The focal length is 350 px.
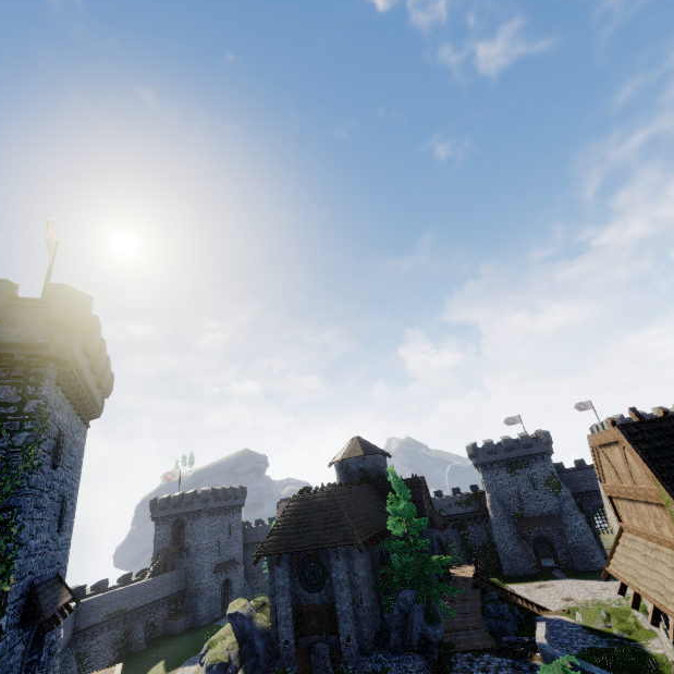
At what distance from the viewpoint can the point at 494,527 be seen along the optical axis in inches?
1954

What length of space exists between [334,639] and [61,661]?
34293mm

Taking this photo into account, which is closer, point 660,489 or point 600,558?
point 660,489

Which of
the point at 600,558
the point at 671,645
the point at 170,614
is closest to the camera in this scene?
the point at 671,645

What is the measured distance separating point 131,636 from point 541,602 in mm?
46470

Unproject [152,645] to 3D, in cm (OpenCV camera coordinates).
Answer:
(-2240, 3751, 4246)

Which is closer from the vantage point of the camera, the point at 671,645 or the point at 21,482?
the point at 671,645

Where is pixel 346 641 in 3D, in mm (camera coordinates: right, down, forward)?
(528, 16707, 19202)

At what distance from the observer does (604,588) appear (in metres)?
36.3

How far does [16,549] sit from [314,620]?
15.9 metres

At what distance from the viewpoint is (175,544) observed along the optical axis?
54.5 m

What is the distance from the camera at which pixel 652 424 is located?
9.82 metres

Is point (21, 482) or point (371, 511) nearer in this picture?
point (21, 482)

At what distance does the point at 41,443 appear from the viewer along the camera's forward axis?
13.6 metres

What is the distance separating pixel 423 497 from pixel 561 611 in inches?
650

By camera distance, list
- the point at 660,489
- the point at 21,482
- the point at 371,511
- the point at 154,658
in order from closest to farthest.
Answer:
1. the point at 660,489
2. the point at 21,482
3. the point at 371,511
4. the point at 154,658

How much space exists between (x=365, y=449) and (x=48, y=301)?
28.8 meters

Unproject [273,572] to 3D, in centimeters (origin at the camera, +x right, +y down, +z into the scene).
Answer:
(-398, 1481, 2200)

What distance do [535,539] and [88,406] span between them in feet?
184

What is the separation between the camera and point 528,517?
160ft

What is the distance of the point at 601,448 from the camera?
1191 centimetres

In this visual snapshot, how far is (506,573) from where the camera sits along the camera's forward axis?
155 ft

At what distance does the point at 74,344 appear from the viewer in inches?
592
